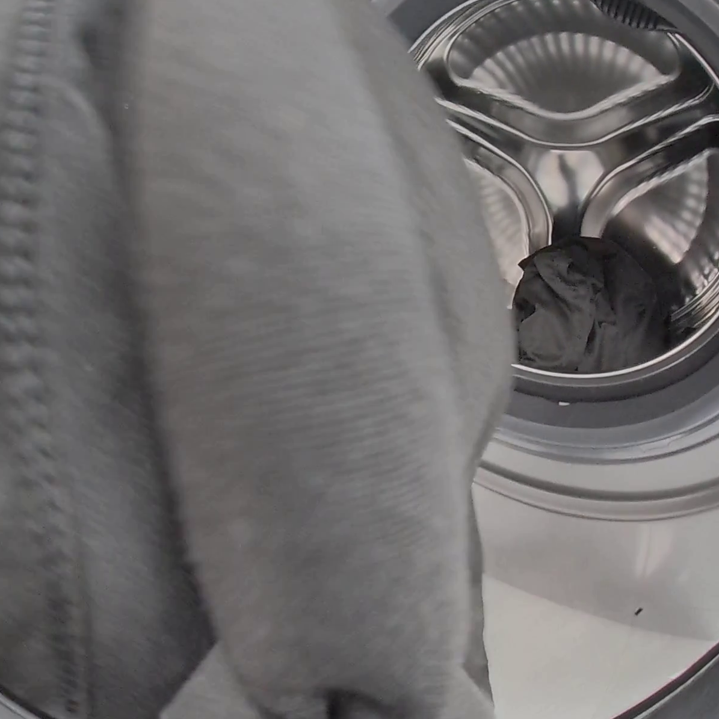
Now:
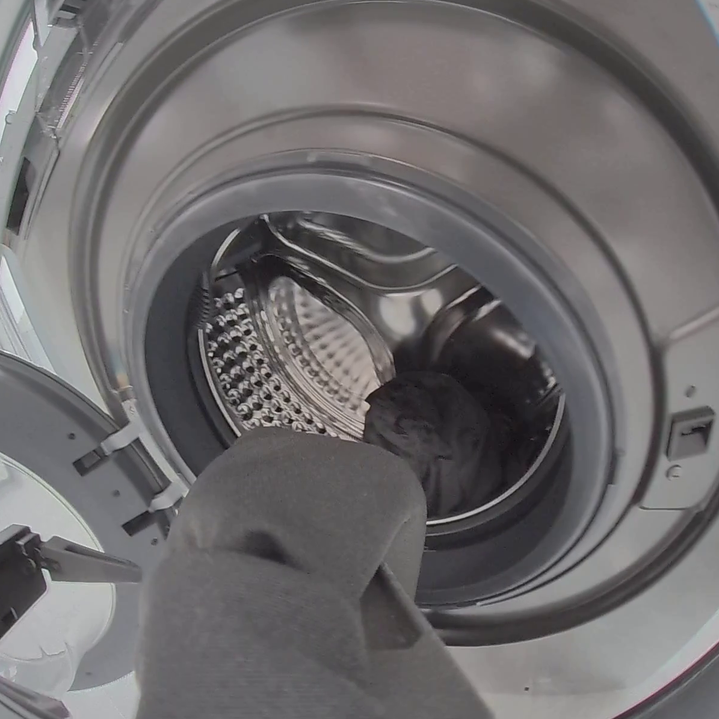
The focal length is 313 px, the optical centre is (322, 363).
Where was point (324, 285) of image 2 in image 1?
[480, 142]
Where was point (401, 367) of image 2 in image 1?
[558, 236]
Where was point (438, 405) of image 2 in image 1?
[604, 267]
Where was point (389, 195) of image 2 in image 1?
moved
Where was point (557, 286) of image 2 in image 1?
moved
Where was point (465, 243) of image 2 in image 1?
moved
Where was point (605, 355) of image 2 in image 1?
moved
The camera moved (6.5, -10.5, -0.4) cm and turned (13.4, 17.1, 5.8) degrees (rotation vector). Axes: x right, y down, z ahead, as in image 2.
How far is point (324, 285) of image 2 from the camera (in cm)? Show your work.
Match in image 1: (480, 142)
Lens distortion: too large to triangulate
Depth: about 44.9 cm
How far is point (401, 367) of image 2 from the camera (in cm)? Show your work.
Match in image 1: (558, 236)
Lens distortion: too large to triangulate
Depth: about 43.4 cm
